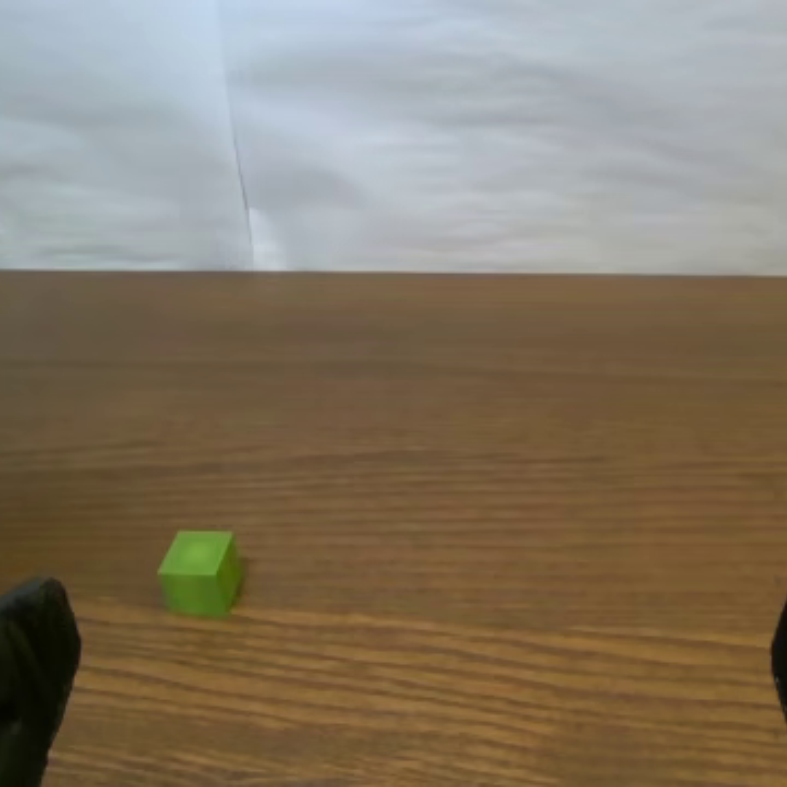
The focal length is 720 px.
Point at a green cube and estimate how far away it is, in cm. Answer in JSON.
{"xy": [197, 571], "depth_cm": 31.0}
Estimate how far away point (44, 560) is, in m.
0.352
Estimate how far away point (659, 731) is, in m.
0.263
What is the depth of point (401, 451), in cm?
42.0
